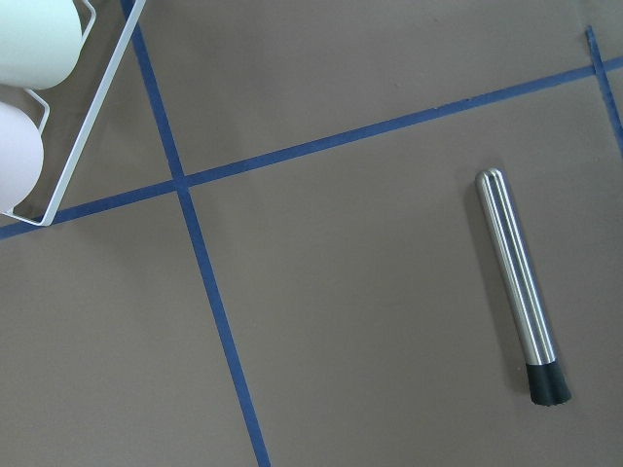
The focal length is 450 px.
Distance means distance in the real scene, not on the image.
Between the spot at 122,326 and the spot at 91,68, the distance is 21.7 centimeters.
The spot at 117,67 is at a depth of 38.0 centimeters.
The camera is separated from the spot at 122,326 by 37.5 centimeters.
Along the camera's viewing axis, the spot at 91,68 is 37.8 centimeters out.
